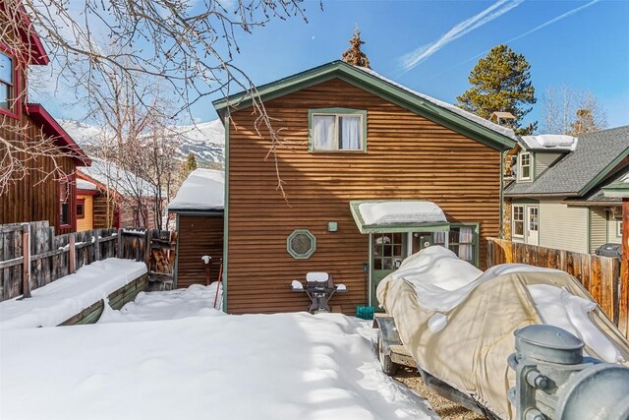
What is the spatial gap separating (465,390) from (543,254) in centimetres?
560

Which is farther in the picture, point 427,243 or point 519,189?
point 519,189

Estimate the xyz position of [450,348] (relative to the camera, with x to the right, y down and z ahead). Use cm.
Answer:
(135, 137, 348)

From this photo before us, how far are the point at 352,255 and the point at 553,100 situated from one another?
34918mm

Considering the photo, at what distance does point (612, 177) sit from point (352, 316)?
48.8 ft

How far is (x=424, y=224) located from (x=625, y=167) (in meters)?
14.0

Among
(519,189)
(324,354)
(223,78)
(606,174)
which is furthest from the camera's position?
(519,189)

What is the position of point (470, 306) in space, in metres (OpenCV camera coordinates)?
(1.60, 0.99, 3.61)

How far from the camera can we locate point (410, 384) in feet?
16.7

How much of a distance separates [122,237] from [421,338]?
444 inches

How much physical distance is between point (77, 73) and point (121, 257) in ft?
30.4

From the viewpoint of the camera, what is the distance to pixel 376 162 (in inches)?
395

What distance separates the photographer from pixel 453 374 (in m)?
3.37

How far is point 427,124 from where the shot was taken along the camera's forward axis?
404 inches

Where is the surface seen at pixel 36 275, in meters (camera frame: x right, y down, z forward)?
(-5.78, 1.37, 7.30)

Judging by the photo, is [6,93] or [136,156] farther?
[136,156]

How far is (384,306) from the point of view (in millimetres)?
5246

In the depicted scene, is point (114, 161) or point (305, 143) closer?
point (305, 143)

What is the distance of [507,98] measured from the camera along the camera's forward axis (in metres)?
30.4

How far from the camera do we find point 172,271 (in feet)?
39.6

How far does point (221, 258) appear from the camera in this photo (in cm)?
1202

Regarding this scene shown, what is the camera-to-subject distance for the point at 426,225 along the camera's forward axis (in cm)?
895

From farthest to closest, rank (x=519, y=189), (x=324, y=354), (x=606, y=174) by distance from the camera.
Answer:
1. (x=519, y=189)
2. (x=606, y=174)
3. (x=324, y=354)
